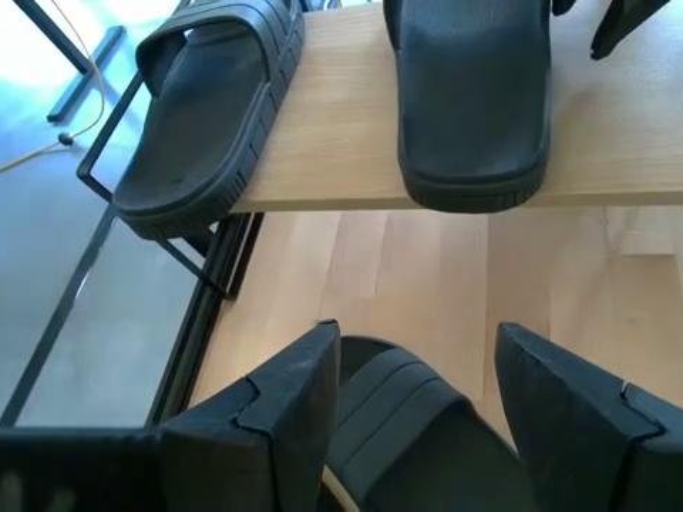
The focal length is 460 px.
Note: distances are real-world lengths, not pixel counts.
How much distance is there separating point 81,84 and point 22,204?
2.597 ft

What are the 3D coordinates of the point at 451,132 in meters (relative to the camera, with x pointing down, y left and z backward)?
(-0.063, -0.057, -0.234)

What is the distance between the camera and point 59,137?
2332 millimetres

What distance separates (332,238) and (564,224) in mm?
209

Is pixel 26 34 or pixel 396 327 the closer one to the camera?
pixel 396 327

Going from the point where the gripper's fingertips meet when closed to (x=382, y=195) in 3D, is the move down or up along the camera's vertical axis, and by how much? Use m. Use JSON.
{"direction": "up", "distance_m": 0.056}

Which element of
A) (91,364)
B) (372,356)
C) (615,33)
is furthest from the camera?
(91,364)

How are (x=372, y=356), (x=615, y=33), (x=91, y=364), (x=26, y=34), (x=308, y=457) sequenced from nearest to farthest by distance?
(x=308, y=457) < (x=615, y=33) < (x=372, y=356) < (x=91, y=364) < (x=26, y=34)

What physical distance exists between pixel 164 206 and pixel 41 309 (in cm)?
182.0

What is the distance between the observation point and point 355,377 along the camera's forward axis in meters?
0.32

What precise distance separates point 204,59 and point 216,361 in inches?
9.64

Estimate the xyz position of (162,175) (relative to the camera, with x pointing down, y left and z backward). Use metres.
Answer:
(-0.048, 0.106, -0.284)

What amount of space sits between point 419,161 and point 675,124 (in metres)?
0.14

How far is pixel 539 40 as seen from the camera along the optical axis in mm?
239

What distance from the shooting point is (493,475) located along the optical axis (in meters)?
0.28

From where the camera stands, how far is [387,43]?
1.132ft

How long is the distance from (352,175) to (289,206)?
0.147 feet

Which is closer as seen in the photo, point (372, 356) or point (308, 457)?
point (308, 457)

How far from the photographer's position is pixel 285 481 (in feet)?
0.22

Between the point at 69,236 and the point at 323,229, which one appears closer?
the point at 323,229

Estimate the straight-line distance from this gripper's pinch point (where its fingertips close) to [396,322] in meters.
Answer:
0.27

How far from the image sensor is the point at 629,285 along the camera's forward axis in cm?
33.3

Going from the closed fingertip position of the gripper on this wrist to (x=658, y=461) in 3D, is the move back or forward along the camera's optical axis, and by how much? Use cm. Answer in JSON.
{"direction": "back", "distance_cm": 5.9}

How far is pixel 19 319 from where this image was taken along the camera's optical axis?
1783 mm

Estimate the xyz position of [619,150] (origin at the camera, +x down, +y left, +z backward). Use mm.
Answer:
(-57, -150, -237)

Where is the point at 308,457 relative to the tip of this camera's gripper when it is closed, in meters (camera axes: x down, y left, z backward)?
(0.013, 0.024, 0.031)

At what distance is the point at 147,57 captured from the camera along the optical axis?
320 millimetres
